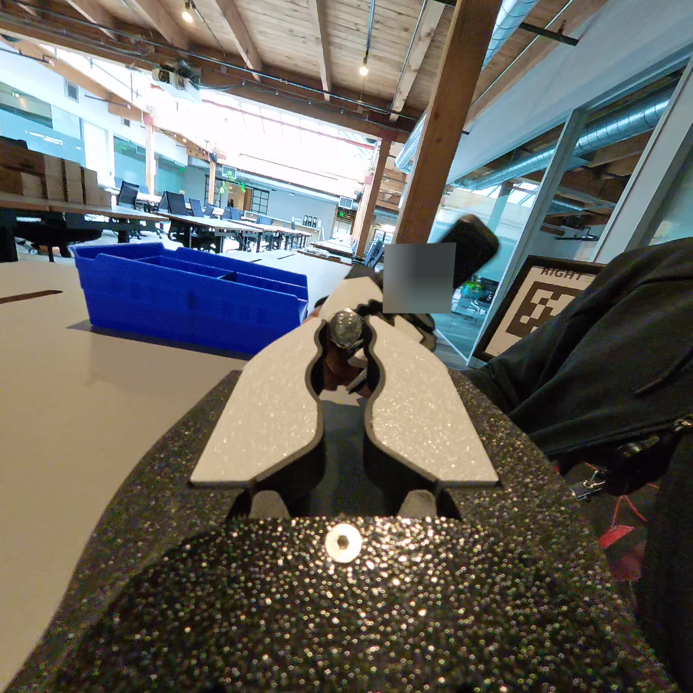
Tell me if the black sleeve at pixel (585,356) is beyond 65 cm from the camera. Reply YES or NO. NO
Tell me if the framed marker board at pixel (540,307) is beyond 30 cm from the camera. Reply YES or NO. YES
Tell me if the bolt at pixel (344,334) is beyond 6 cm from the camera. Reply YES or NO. YES
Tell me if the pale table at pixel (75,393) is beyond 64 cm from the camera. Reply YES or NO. NO
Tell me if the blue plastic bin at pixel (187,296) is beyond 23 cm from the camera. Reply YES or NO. YES
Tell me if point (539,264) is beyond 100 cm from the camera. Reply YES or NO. NO
